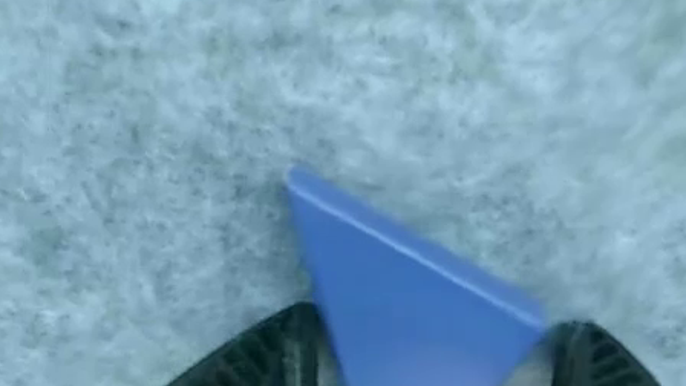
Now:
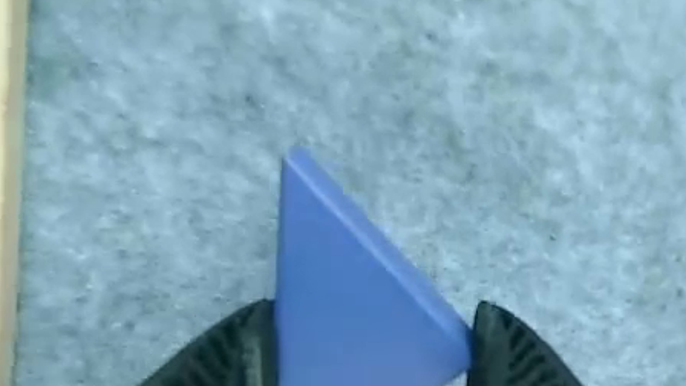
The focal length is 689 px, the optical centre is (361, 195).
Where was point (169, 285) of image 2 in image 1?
out of view
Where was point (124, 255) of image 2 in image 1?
out of view
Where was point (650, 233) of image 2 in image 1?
[506, 202]
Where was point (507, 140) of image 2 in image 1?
[271, 130]
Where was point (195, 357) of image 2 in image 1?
on the gripper
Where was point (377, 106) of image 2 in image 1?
[89, 131]
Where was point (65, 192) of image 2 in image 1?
out of view
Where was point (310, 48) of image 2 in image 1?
out of view
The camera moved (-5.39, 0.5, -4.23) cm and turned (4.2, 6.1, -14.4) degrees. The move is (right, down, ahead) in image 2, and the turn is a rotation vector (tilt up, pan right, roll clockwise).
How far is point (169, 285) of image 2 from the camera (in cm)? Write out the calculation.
Same point in image 1: out of view, so can't triangulate
Estimated depth ≈ 15.7 cm
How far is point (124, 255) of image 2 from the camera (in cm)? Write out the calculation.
Same point in image 1: out of view, so can't triangulate
Estimated depth ≈ 15.5 cm
